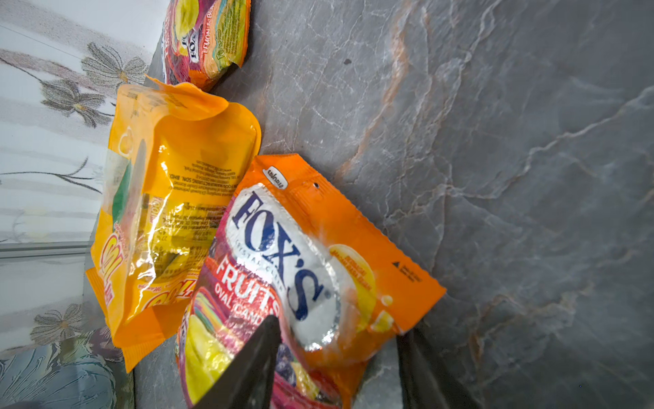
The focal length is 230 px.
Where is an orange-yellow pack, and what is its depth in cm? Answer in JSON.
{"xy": [185, 139], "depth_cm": 13.4}
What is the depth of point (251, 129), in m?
0.164
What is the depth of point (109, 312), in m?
0.153
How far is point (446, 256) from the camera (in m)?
0.090
